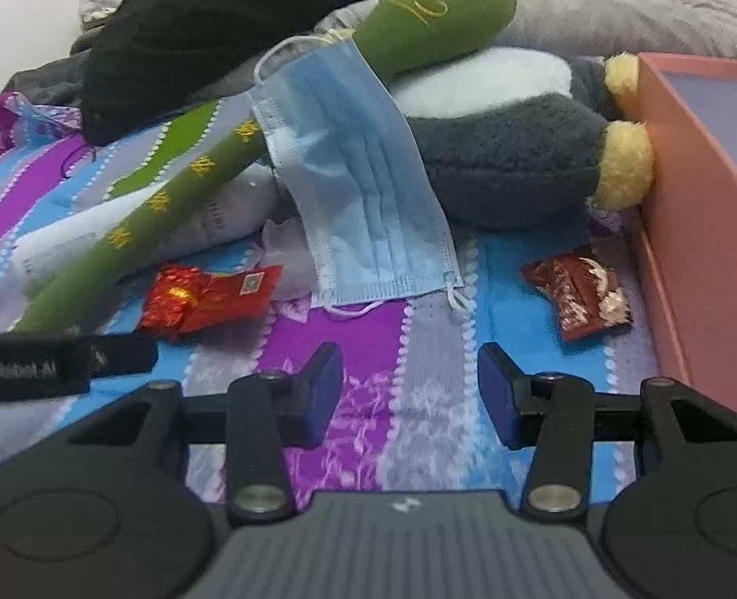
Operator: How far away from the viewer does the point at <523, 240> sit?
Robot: Approx. 31.0 cm.
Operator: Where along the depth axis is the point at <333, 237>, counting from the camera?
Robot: Approx. 32.2 cm.
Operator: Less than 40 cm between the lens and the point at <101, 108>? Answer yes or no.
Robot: No.
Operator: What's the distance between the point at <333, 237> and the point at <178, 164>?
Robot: Approx. 22.4 cm.
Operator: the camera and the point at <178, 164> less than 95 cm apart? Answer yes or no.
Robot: Yes.
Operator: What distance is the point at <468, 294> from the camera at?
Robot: Approx. 29.9 cm.
